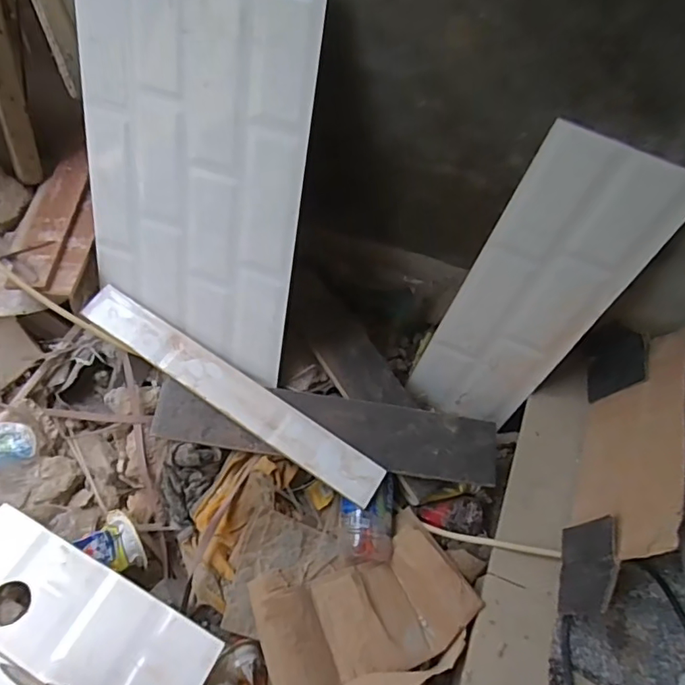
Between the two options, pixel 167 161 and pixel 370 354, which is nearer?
pixel 167 161

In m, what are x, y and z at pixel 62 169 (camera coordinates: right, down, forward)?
(-0.361, -0.224, 0.669)

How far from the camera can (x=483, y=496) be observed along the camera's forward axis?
2.149ft

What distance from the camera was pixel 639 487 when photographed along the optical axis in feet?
1.566

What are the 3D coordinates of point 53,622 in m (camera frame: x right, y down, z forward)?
(-0.252, 0.243, 0.452)

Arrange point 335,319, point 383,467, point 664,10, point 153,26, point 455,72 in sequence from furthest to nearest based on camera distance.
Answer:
point 335,319 > point 383,467 > point 153,26 > point 455,72 > point 664,10

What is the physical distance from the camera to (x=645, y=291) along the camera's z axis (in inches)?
20.64

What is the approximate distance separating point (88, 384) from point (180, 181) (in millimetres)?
294

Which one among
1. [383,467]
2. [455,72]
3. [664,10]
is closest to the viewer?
[664,10]

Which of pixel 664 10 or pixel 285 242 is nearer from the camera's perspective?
pixel 664 10

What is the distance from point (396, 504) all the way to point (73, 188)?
0.562 meters

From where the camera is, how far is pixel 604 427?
56.5cm

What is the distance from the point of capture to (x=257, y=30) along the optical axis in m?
0.429

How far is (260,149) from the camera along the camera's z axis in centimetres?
47.1

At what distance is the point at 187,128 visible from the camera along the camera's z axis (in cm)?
49.0

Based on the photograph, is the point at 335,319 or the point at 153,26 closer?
the point at 153,26

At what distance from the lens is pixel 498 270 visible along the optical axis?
0.524 metres

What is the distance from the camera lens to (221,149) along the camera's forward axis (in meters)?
0.484

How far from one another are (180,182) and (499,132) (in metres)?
0.309

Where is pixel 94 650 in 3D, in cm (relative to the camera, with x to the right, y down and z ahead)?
(-21.3, 26.5, 44.8)

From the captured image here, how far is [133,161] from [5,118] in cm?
20.6

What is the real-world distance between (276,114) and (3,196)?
423 millimetres

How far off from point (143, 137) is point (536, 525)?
567 mm
